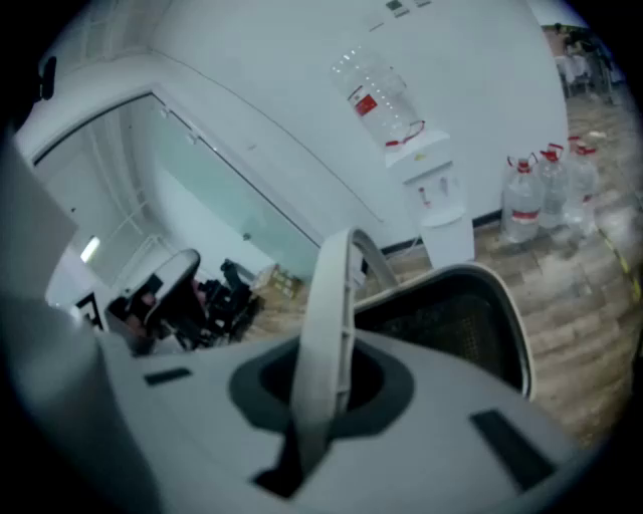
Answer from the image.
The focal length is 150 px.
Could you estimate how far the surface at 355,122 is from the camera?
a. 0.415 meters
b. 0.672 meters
b.
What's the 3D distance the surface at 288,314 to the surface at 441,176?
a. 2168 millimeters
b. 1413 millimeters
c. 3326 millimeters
a.
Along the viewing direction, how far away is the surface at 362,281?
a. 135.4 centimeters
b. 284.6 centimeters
a.
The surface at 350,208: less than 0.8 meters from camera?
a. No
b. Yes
a.
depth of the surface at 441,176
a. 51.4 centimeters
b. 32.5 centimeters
a.
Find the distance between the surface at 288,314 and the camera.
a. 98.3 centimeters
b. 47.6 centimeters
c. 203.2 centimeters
c.
